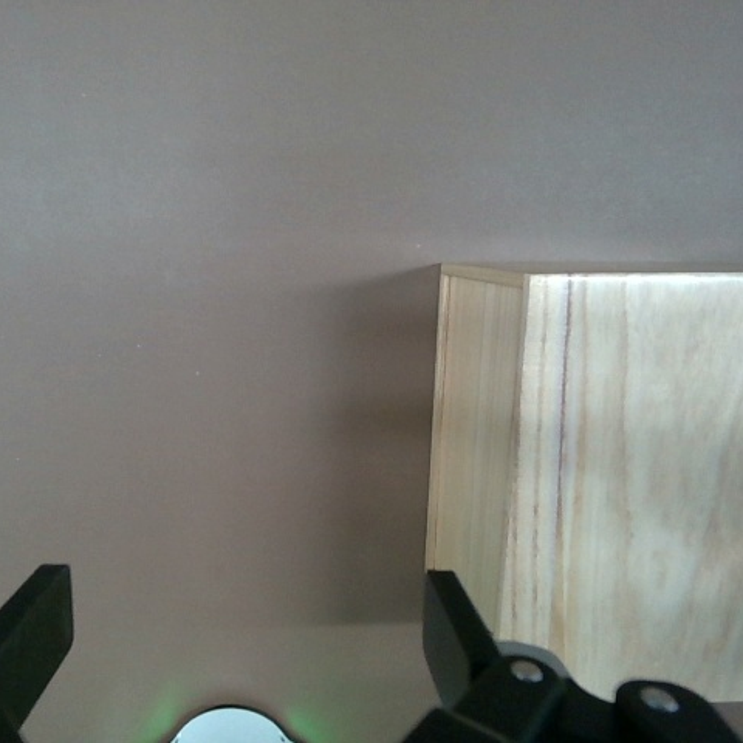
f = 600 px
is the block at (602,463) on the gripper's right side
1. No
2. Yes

2

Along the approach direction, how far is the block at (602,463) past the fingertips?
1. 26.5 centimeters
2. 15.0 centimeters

1

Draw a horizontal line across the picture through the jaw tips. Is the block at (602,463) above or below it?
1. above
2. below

1

